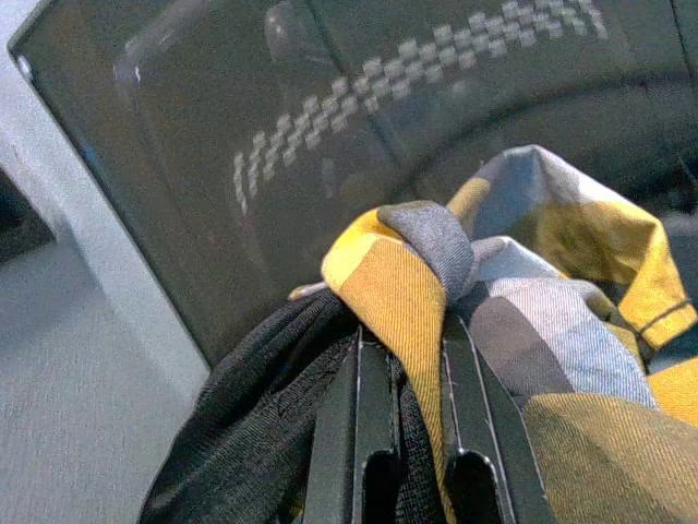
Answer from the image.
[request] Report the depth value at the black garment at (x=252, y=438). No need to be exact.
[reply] Around 10cm
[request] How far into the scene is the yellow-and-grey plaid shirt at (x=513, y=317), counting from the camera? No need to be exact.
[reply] Around 11cm
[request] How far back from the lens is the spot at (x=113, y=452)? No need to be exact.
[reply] Around 41cm
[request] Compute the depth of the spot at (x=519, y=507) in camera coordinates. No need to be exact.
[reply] Around 6cm
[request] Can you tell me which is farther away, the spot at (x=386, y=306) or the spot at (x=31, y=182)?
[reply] The spot at (x=31, y=182)
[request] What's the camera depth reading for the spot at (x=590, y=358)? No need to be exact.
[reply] Around 10cm
